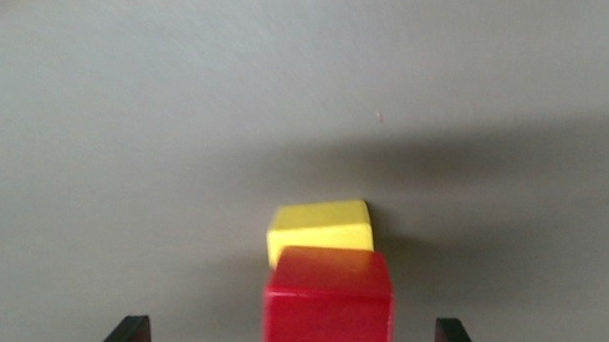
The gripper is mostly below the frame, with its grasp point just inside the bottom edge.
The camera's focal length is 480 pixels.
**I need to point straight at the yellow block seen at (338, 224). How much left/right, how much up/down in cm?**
Right 1.7 centimeters / up 1.6 centimeters.

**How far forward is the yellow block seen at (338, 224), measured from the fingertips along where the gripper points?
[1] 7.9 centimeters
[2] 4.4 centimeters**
[1] 7.9 centimeters

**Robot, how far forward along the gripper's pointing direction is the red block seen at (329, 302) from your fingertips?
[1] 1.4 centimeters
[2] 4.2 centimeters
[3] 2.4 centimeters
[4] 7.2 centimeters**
[3] 2.4 centimeters

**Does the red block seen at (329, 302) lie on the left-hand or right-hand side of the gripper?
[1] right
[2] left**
[1] right

